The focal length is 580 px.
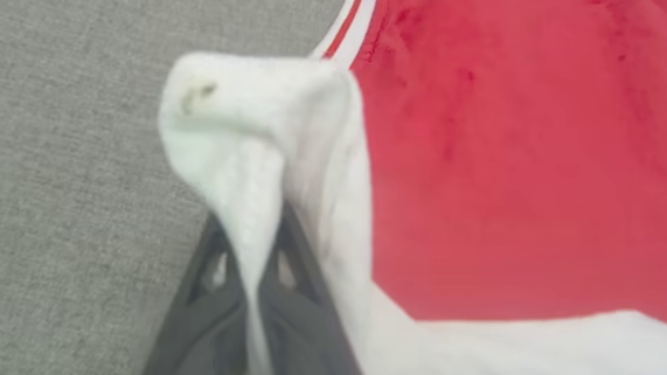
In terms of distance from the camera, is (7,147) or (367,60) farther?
(367,60)

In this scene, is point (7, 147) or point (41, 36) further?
point (41, 36)

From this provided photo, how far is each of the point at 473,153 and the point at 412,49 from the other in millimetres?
56

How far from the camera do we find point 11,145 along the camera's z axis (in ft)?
0.57

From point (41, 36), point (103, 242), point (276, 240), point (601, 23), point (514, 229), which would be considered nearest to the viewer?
point (276, 240)

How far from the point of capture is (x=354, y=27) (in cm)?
25.9

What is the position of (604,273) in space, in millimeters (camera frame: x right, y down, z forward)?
(107, 34, 239)

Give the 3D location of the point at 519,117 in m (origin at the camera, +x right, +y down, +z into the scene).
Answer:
(0.081, -0.031, 0.262)

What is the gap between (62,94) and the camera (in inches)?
7.48

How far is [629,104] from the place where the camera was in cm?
29.8

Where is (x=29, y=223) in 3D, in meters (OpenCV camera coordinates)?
(-0.091, 0.011, 0.165)

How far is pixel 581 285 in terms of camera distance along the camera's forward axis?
0.760 ft

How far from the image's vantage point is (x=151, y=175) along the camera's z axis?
0.612 ft

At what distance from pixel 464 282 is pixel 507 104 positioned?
0.302 feet

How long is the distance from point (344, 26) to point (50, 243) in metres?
0.16

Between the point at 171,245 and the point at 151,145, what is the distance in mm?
38

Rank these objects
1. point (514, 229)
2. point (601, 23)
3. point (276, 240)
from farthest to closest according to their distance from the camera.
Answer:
point (601, 23) → point (514, 229) → point (276, 240)

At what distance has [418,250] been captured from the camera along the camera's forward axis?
0.692 ft

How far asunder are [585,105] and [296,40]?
0.15 meters

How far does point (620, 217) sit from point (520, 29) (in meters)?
0.11

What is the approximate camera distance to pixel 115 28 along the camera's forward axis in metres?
0.21

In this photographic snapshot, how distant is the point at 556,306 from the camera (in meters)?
0.22

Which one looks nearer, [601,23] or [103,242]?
[103,242]
